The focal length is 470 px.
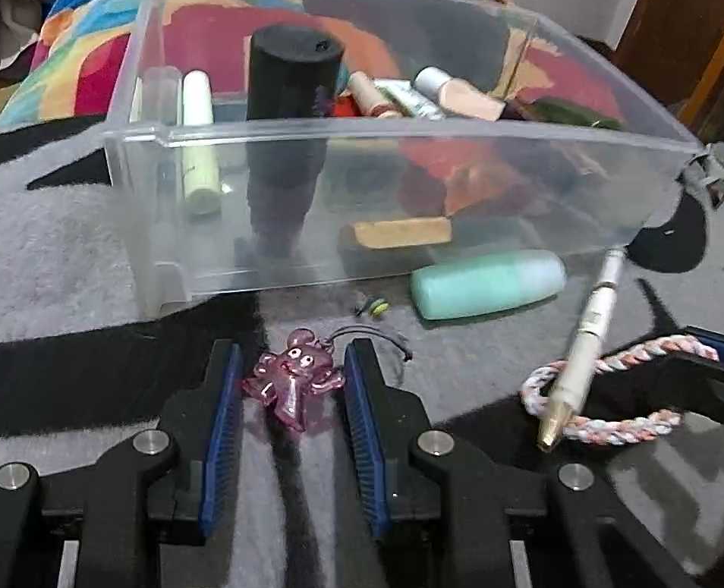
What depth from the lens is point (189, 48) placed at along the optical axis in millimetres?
219

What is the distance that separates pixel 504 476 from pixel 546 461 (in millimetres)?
82

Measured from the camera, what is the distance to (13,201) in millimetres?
155

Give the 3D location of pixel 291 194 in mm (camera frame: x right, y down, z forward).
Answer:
(-20, -28, 130)

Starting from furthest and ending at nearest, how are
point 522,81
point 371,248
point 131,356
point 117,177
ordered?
point 522,81 > point 371,248 > point 131,356 > point 117,177

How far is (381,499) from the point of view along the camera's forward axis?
75mm

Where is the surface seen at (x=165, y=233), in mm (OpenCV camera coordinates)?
(-56, -17, 126)

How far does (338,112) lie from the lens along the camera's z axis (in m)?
0.250

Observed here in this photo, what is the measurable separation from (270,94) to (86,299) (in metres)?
0.099

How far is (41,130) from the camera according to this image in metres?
0.203

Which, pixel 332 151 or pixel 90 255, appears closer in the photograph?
pixel 332 151

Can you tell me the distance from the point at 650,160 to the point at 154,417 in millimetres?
219

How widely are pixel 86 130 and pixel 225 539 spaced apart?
212 mm

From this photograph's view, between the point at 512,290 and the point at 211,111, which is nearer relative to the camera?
the point at 512,290

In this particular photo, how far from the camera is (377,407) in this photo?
9.4 cm

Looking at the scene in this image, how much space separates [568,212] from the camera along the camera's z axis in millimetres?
186

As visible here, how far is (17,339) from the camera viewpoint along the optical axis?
12.8 centimetres

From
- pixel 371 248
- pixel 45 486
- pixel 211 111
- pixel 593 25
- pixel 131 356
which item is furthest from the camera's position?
pixel 593 25

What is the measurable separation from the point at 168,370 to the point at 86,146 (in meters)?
0.129

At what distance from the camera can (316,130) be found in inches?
4.50

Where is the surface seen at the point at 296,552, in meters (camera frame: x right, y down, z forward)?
(-0.016, 0.073, 0.115)

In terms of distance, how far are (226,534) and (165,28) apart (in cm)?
23.9

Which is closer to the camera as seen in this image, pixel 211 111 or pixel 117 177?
pixel 117 177
